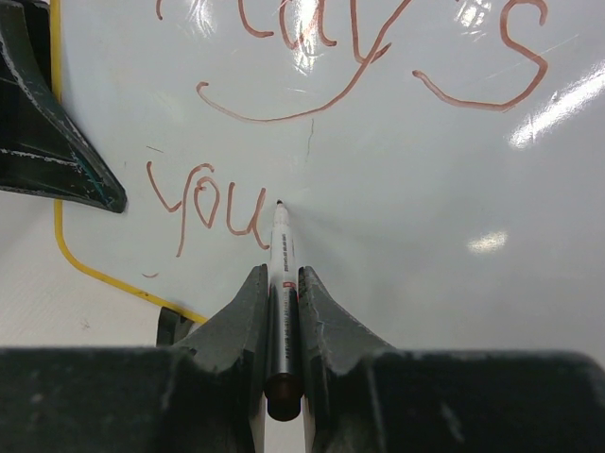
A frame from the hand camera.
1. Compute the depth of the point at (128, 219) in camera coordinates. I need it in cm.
25.7
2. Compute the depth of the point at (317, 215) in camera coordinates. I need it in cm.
22.0
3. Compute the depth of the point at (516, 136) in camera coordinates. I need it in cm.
18.0
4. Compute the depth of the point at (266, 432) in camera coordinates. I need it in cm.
26.7
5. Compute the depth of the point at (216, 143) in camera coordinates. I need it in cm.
22.1
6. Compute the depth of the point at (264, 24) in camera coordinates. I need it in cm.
19.1
